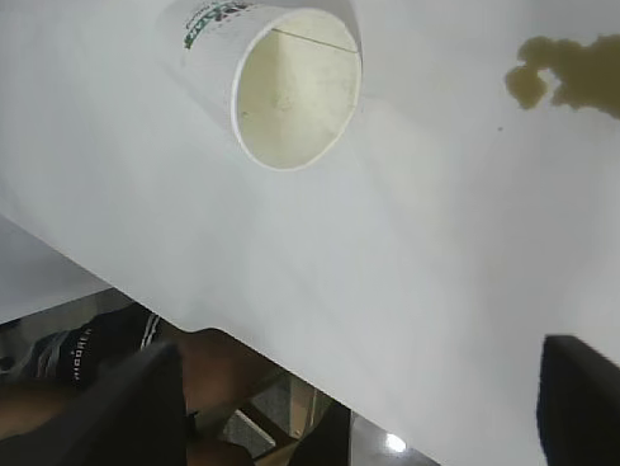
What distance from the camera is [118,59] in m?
0.501

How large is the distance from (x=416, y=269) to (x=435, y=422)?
8.7 centimetres

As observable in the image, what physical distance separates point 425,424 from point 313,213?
138 millimetres

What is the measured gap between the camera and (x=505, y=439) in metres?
0.334

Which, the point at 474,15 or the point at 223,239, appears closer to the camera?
the point at 474,15

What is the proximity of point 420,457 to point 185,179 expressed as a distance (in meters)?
0.246

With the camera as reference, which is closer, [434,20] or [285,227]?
[434,20]

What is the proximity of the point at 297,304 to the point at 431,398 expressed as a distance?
0.106 metres

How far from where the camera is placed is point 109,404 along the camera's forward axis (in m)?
0.096

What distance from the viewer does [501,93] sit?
29.7cm

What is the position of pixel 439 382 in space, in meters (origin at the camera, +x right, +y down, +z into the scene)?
(0.071, 0.082, 0.355)

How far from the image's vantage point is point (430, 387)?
359 millimetres

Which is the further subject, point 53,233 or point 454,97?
point 53,233

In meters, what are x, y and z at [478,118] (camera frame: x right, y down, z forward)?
(0.081, -0.055, 0.308)

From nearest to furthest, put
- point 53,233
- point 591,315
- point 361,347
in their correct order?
point 591,315, point 361,347, point 53,233

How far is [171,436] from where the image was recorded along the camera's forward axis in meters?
0.116

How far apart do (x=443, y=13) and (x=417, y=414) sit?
0.712ft

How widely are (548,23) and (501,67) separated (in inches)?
1.13

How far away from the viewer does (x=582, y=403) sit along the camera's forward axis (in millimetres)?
100

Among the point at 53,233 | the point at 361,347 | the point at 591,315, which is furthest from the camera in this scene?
the point at 53,233

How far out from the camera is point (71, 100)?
1.827 feet

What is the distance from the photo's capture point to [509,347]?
32.2 cm

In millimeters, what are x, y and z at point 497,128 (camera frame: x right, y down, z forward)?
(89, -49, 303)
